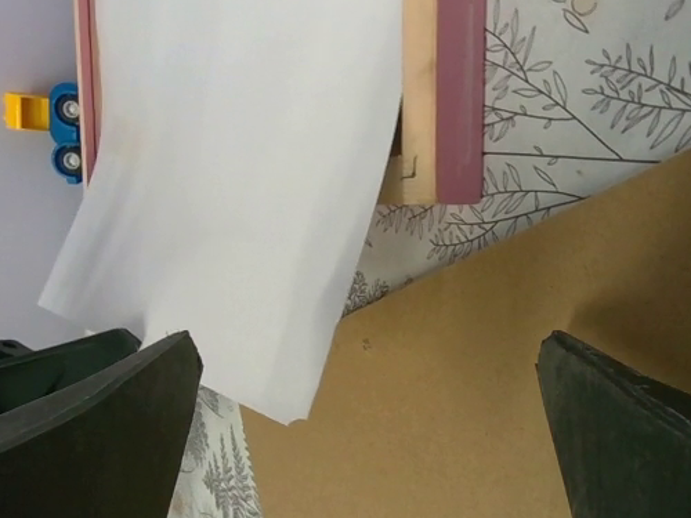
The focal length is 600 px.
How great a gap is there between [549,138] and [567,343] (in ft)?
0.204

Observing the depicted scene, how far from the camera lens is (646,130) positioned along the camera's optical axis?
0.458 ft

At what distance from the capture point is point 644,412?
0.089 metres

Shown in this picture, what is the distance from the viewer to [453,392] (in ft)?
0.640

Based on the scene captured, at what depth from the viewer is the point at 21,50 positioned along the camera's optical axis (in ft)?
1.943

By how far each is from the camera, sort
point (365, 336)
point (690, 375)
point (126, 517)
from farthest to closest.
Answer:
point (365, 336) → point (690, 375) → point (126, 517)

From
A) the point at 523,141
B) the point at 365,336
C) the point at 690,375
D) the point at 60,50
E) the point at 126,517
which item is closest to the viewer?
the point at 126,517

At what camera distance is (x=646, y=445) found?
0.291 ft

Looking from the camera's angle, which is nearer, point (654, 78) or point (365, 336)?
point (654, 78)

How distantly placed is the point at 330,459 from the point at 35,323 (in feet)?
1.760

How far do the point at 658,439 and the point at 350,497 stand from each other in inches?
7.33

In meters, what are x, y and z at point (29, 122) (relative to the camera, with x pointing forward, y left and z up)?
(0.570, 0.295, 0.128)

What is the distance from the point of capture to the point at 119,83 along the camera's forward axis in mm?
480

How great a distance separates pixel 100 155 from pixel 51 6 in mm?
204

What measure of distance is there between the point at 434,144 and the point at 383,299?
0.234 ft

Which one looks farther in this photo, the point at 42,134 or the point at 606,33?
the point at 42,134

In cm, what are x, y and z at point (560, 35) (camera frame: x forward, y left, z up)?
(15.7, -5.7, 6.0)

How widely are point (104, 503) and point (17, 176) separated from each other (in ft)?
2.019

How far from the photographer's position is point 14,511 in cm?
7.5

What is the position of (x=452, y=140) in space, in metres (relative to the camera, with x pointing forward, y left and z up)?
(0.173, -0.031, 0.034)

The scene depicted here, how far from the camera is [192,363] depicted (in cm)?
14.5

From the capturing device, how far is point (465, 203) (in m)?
0.179

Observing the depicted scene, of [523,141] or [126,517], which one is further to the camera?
[523,141]
